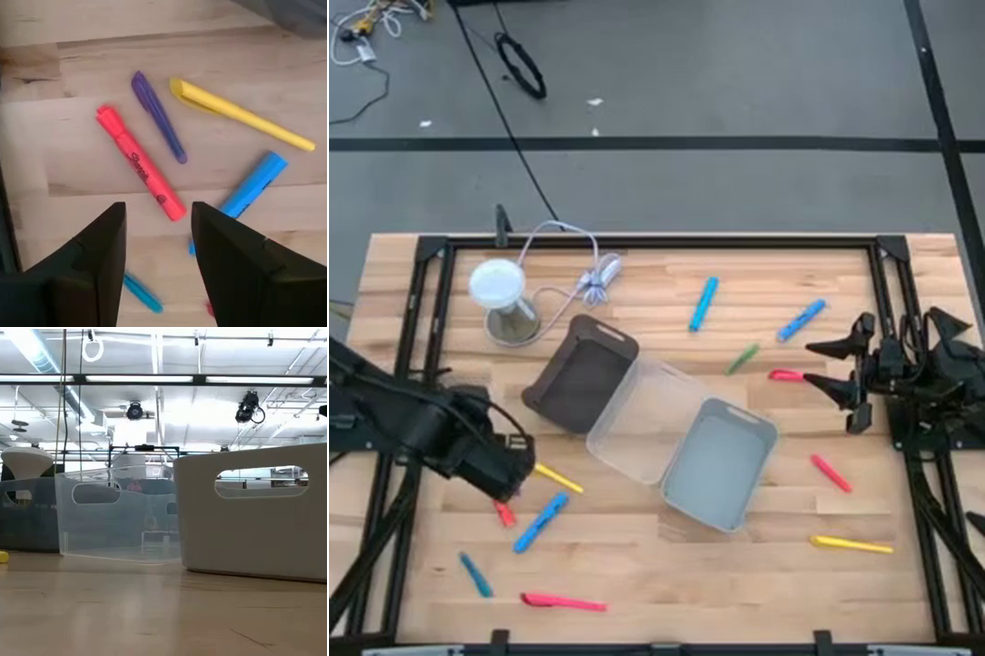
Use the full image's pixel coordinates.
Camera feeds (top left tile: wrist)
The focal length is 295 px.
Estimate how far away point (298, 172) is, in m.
0.27
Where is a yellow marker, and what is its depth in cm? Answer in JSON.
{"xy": [240, 112], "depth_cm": 25.0}
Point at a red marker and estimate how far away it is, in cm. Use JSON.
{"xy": [139, 163], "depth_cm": 26.4}
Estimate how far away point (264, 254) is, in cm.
6.6
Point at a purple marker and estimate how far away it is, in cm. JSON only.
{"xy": [157, 115], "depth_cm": 25.6}
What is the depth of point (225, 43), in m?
0.24
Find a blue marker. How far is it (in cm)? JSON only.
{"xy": [246, 189], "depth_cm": 26.0}
